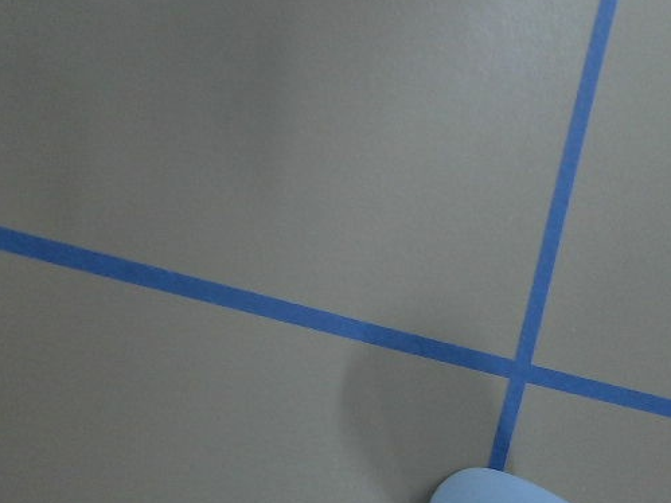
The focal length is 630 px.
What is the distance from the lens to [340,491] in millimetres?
315

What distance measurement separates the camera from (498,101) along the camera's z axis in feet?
1.066

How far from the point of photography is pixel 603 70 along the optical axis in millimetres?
335

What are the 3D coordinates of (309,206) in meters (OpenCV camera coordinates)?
(-0.012, -0.022, 0.309)

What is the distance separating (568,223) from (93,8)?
0.843 ft

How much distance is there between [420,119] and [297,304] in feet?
0.368

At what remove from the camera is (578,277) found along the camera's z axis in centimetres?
33.6

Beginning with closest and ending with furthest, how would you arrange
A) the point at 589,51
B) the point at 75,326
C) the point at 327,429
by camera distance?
the point at 75,326
the point at 327,429
the point at 589,51

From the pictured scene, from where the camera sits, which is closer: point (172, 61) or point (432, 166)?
point (172, 61)

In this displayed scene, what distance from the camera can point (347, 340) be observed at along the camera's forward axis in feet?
1.030

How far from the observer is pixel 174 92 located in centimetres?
29.6

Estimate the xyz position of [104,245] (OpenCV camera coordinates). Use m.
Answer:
(-0.106, -0.003, 0.293)

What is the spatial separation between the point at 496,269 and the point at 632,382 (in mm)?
105

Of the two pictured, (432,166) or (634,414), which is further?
(634,414)

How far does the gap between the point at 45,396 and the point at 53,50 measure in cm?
15.6

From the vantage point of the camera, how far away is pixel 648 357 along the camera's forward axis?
0.345 metres

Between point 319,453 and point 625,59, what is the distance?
0.267 meters

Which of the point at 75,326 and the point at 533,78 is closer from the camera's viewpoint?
the point at 75,326

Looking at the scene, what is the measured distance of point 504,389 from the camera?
330 mm

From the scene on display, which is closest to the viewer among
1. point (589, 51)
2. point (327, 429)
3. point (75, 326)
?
point (75, 326)

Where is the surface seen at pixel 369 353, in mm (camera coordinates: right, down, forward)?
(17, 52, 316)

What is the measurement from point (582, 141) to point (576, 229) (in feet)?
0.155

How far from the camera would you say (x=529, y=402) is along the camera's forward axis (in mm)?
333
